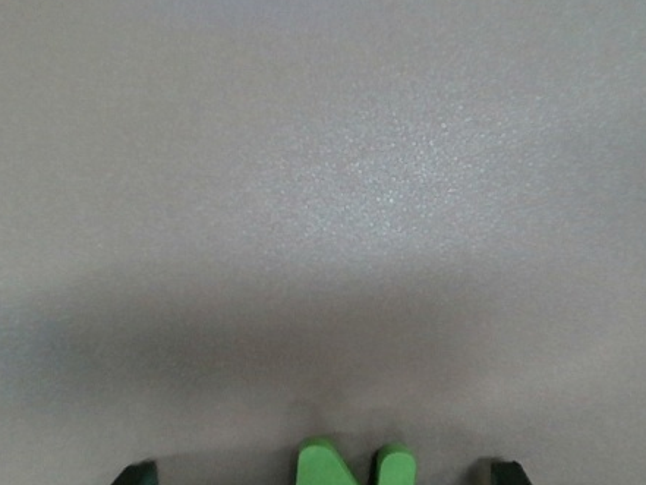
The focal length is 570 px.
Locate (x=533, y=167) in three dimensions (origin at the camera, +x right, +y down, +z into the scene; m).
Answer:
(0.056, -0.020, 0.148)

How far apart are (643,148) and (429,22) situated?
0.219ft

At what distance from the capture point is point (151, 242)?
148 millimetres

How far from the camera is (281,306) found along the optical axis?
0.484ft

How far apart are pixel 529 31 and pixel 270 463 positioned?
5.23 inches

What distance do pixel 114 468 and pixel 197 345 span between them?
0.04 m

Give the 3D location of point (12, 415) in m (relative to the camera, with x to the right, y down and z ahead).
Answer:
(-0.079, 0.044, 0.148)

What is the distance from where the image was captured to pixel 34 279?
148 mm

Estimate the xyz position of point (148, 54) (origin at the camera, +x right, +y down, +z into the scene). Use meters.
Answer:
(-0.044, -0.047, 0.148)

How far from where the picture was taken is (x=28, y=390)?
148 millimetres

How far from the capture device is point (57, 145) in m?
0.15

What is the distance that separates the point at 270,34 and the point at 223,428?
10.2cm

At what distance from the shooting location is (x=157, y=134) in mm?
148

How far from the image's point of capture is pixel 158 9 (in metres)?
0.15

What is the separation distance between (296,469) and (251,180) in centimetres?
7.7

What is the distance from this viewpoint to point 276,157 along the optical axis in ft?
0.48

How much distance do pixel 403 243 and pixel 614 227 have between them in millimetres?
58

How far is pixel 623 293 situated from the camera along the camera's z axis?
147 millimetres
